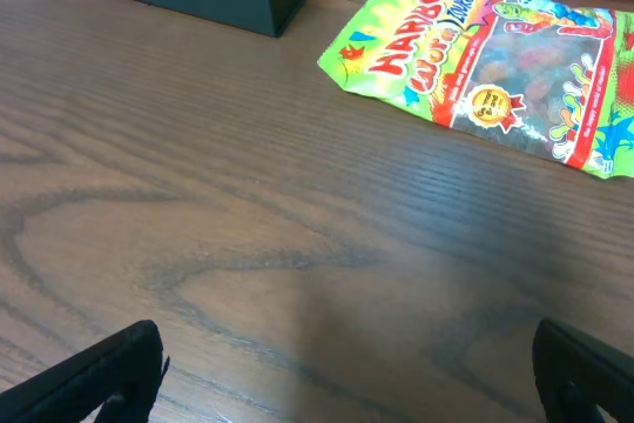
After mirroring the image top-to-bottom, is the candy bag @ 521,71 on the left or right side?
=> Right.
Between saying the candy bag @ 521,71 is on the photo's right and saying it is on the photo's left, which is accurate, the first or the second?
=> The first.
